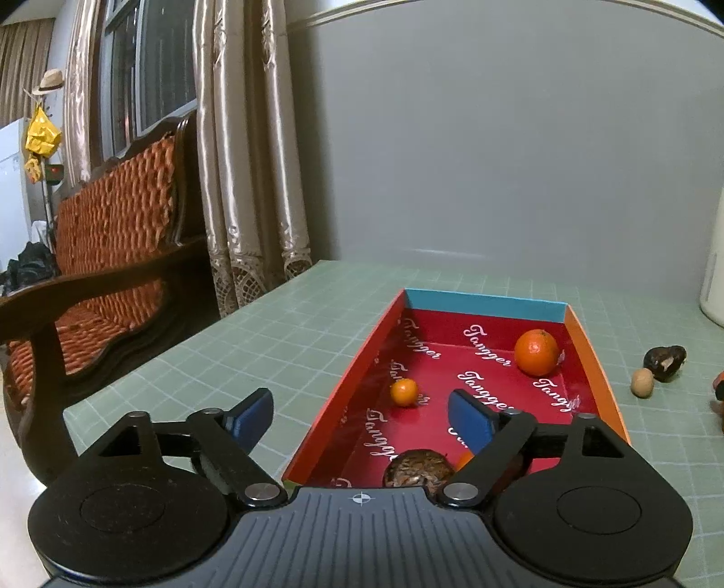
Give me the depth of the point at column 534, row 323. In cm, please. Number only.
29.3
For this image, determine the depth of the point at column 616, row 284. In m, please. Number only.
0.462
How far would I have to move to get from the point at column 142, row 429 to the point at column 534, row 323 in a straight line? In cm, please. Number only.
31.4
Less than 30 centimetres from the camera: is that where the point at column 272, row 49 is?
no
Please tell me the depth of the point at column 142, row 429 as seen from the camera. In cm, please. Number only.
7.6
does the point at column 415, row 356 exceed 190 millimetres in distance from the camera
yes
